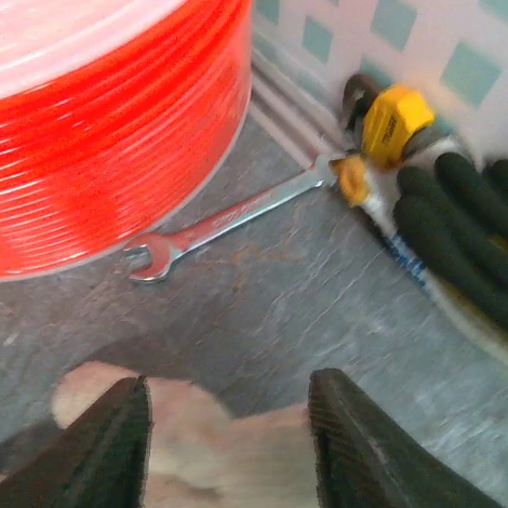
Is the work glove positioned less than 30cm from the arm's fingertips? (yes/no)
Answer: Yes.
